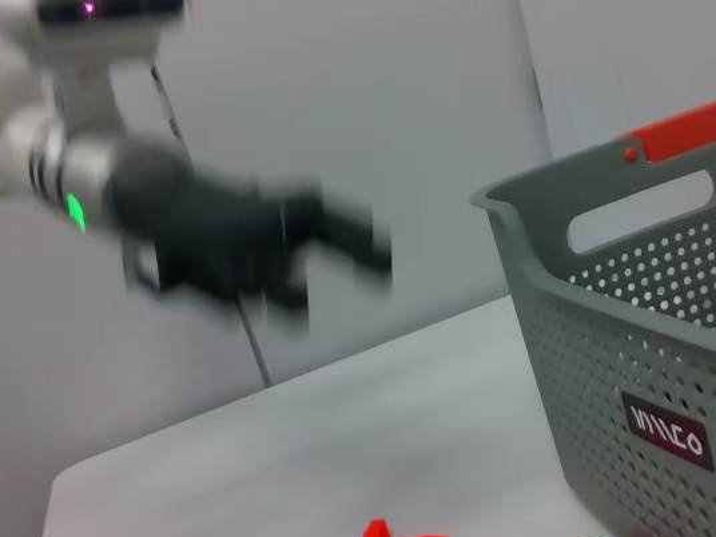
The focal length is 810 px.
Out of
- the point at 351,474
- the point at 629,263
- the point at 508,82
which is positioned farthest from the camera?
the point at 508,82

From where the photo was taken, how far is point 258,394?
0.84 metres

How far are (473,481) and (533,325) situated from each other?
0.16 m

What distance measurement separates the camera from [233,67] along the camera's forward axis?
81.4cm

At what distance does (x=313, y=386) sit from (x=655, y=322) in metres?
0.54

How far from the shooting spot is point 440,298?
0.91 metres

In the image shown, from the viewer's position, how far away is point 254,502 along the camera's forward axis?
62.7cm

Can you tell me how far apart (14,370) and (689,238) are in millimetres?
649

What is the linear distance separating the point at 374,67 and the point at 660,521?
580 millimetres

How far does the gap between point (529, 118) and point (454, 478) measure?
0.47 m

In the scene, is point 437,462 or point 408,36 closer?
point 437,462

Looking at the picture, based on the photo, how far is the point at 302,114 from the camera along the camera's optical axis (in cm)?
83.8

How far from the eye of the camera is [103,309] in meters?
0.84

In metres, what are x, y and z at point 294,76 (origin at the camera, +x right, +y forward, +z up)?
(-0.064, 0.828, 0.194)

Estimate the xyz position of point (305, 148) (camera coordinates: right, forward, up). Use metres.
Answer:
(-0.055, 0.846, 0.125)

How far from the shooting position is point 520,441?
1.933 ft

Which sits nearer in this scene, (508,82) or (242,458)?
(242,458)

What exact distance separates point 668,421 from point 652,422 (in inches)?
0.54

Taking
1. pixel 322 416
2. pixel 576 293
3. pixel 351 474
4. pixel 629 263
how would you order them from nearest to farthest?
pixel 576 293, pixel 629 263, pixel 351 474, pixel 322 416

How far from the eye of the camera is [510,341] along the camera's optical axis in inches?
30.46

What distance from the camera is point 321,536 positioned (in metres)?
0.55

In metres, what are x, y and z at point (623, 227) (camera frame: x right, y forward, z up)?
(0.272, 0.826, 0.042)
